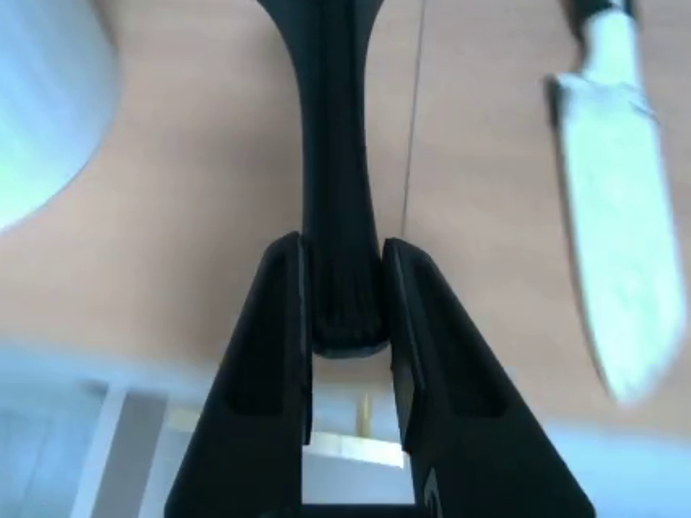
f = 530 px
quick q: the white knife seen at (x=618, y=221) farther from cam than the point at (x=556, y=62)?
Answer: nope
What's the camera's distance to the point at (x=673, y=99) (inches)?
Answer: Estimated at 11.9 in.
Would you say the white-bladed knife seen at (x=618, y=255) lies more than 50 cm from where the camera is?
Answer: nope
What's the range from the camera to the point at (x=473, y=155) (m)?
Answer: Close to 0.278 m.
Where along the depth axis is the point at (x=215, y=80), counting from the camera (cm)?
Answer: About 30.2 cm from the camera.
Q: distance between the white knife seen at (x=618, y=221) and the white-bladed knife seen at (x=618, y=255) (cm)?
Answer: About 1.8 cm, straight-line.
